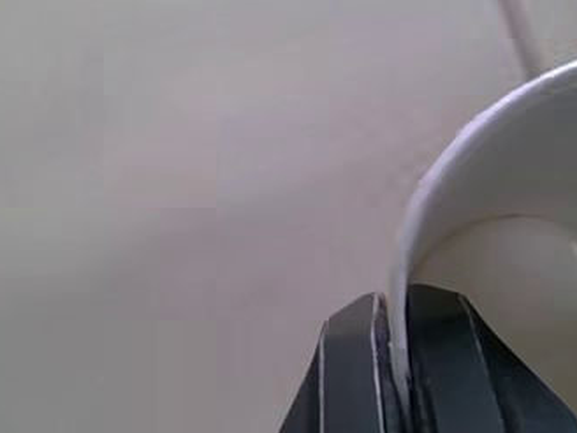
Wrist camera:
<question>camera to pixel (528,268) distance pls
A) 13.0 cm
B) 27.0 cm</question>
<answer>A</answer>
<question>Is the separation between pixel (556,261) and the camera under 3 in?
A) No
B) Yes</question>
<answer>A</answer>
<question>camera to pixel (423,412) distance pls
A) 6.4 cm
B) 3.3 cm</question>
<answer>A</answer>
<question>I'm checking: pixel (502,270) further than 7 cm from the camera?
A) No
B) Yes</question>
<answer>B</answer>
